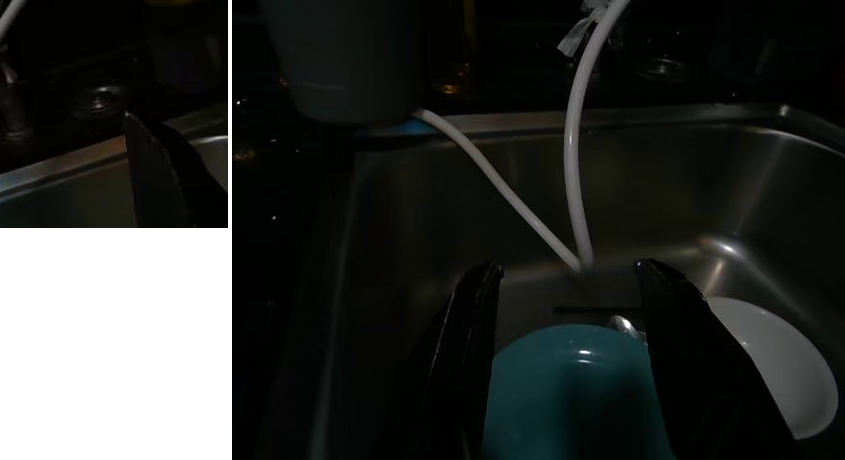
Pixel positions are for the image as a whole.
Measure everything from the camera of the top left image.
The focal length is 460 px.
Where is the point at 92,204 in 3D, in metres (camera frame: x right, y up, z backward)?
(-0.023, -0.089, -0.476)

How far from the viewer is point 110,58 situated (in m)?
0.564

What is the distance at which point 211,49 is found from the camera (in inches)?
19.82

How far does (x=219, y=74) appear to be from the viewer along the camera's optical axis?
515 mm

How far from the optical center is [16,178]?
467 mm

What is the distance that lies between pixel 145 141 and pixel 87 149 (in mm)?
389

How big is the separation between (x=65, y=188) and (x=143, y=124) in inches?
14.95

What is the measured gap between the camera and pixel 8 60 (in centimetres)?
47.2

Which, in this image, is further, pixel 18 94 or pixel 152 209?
pixel 18 94

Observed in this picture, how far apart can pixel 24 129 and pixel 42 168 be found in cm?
5.7

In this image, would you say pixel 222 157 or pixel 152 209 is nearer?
pixel 152 209

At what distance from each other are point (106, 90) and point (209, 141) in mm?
127

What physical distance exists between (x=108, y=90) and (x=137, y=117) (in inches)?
17.36

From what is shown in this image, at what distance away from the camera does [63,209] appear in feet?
1.548

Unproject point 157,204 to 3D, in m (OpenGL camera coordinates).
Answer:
(0.007, -0.016, -0.091)

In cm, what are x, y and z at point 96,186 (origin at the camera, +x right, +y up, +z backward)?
(-1.8, -7.1, -47.2)

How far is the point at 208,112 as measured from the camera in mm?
503

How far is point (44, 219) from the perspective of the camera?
0.470 metres

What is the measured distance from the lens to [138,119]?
0.101m

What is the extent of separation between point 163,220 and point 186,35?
1.393 ft
